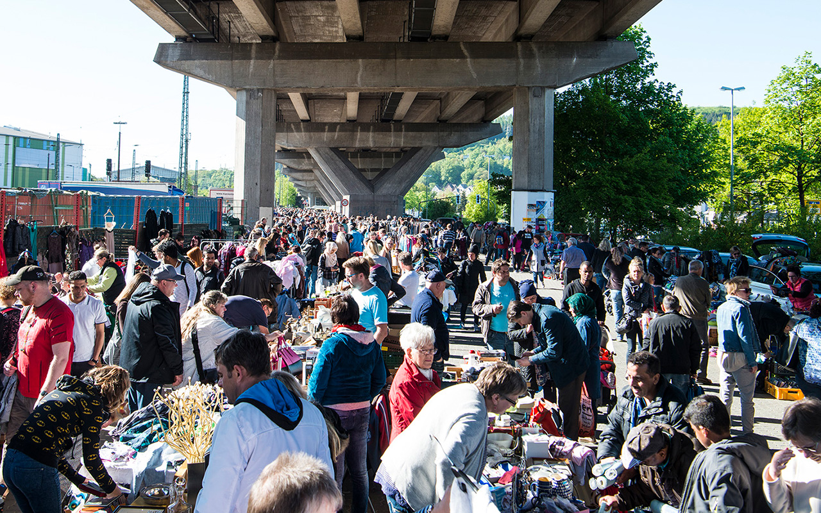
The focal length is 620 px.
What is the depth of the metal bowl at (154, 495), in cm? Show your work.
Endpoints: (139, 494), (169, 494)
Real size ≈ 18.4 cm
Size in pixels = 169 - 139 = 30 px
Distance = focal length * real size / size in pixels = 620 * 18.4 / 30 = 380.3 cm
